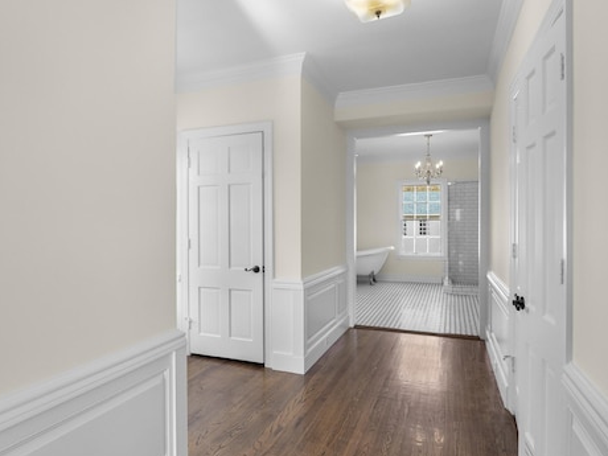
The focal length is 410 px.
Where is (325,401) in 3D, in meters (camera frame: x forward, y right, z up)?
(3.01, 0.15, -1.26)

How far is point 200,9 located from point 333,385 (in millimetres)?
2928

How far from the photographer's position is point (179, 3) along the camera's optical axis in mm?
2505

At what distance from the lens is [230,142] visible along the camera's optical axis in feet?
12.3

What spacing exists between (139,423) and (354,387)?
77.8 inches

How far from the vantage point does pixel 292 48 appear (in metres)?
3.26

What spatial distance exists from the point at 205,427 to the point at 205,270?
1.56 meters

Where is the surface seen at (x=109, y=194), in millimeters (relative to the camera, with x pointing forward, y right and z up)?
(1487, -733, 125)

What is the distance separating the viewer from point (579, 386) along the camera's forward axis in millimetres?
1356

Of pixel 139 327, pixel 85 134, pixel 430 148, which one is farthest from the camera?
pixel 430 148

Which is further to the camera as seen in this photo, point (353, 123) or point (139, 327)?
point (353, 123)

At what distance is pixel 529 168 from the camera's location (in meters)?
2.15

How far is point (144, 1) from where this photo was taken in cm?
165

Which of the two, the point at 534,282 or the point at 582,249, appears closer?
the point at 582,249

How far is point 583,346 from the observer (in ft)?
4.63

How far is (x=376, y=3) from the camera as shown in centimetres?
229

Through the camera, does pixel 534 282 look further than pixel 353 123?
No

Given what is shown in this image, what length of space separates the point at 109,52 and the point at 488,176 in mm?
4032

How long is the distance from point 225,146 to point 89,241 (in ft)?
8.21

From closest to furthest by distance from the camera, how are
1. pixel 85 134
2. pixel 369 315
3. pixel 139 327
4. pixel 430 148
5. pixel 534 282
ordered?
pixel 85 134 < pixel 139 327 < pixel 534 282 < pixel 369 315 < pixel 430 148

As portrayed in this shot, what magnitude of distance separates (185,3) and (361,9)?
43.8 inches

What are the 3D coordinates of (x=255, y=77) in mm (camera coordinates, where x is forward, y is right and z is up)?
(3622, -441, 1365)

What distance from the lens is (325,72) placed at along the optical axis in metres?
3.79
